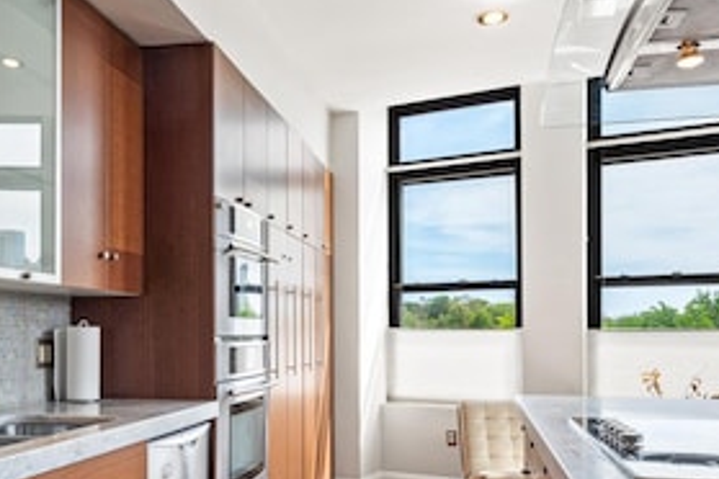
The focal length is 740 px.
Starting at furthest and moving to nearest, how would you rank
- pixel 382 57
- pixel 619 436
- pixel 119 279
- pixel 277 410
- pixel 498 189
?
1. pixel 498 189
2. pixel 382 57
3. pixel 277 410
4. pixel 119 279
5. pixel 619 436

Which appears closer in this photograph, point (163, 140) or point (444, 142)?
point (163, 140)

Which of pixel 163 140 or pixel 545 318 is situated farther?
pixel 545 318

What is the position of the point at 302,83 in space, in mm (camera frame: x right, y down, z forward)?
(-382, -967, 4851)

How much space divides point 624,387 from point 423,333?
1453mm

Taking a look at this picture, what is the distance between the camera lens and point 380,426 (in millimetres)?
5499

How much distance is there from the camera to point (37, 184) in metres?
2.30

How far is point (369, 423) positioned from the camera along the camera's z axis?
5.33 meters

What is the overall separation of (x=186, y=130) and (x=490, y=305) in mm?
3016

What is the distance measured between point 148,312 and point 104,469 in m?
1.09

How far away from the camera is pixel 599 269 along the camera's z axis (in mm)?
5182

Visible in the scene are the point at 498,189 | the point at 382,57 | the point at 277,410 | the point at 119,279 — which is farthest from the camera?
the point at 498,189

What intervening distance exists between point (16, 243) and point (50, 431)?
0.61m

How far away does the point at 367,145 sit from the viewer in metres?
5.60

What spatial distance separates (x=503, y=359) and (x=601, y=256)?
98 centimetres

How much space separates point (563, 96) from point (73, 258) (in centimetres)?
174

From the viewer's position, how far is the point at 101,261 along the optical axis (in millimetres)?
2659

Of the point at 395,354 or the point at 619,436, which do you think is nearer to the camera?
the point at 619,436

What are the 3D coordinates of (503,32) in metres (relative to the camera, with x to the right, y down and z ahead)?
(0.77, -1.11, 4.29)

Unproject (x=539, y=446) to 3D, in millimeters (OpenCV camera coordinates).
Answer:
(507, 597, 2078)

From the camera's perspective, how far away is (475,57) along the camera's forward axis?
183 inches

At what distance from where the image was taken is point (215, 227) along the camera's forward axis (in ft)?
9.94

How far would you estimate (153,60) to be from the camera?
124 inches
